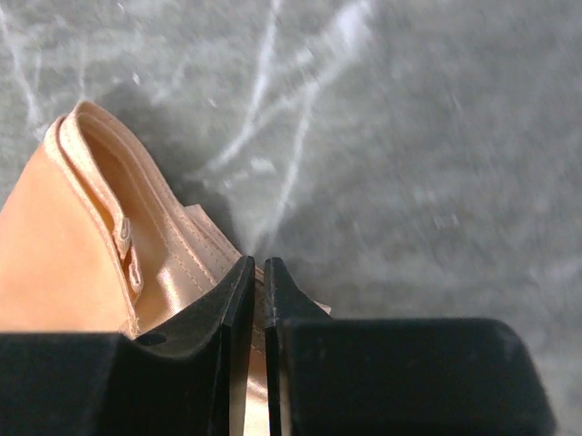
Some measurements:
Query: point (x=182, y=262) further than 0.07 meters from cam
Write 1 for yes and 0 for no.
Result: 1
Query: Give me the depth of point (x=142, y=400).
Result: Depth: 3.8 centimeters.
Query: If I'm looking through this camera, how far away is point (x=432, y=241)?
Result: Its depth is about 13.6 centimeters.
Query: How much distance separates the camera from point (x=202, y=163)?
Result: It's roughly 15.3 centimeters from the lens.
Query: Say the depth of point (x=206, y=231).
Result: Roughly 15.2 centimeters from the viewpoint.
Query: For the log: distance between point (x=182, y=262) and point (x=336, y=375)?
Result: Estimated: 12.5 centimeters.
